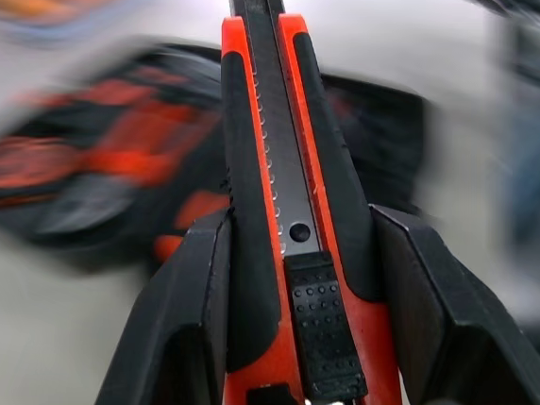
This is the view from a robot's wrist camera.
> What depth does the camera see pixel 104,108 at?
27.3 centimeters.
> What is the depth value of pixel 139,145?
24.5 centimeters.
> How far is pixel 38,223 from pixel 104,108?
10.6 centimeters.
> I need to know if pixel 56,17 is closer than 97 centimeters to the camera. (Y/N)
Y.
